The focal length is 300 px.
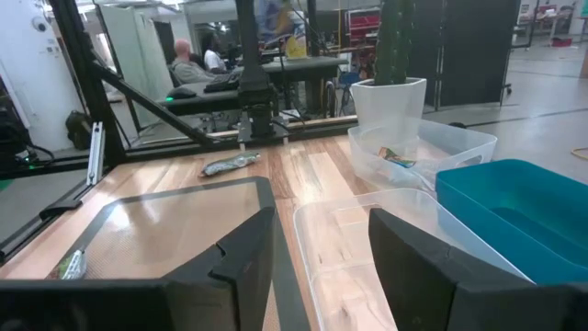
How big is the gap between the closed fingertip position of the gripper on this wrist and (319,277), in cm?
23.7

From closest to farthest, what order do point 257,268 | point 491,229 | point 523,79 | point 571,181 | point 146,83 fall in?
1. point 257,268
2. point 491,229
3. point 571,181
4. point 146,83
5. point 523,79

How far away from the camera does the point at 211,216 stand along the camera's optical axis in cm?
46.2

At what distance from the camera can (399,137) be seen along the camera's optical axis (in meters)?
0.588

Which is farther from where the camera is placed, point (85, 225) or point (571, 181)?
point (85, 225)

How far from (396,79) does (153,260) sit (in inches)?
20.15

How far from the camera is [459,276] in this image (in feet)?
0.198

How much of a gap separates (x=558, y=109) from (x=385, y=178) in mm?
3927

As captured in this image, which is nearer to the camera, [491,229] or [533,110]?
[491,229]

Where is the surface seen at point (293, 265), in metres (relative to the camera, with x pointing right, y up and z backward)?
(-0.004, -0.114, -0.345)

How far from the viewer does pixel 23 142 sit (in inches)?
27.93

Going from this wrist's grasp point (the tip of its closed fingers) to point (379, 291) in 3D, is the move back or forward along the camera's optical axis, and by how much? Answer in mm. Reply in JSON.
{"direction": "forward", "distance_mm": 189}

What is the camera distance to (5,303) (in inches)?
1.40

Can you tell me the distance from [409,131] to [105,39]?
3.756 meters

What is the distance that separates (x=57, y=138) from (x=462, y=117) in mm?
4588

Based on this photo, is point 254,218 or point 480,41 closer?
point 254,218

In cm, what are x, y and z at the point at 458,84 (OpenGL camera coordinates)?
(181.8, 92.4, -332.2)

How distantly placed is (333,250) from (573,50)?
5883mm

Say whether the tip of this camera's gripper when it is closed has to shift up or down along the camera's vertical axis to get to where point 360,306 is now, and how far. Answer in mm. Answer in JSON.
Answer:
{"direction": "down", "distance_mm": 115}

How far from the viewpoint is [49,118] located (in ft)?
10.662

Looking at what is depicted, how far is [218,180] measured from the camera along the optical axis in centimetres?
58.0

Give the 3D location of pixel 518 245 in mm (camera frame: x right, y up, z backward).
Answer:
(200, -71, -266)

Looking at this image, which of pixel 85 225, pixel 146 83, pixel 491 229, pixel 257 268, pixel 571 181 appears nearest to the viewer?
pixel 257 268

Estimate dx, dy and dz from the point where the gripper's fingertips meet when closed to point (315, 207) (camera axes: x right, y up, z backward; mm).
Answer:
(18, -43, -346)

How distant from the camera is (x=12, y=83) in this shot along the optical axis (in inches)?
115.36

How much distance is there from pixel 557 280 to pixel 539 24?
5768 mm

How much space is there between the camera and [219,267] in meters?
0.063
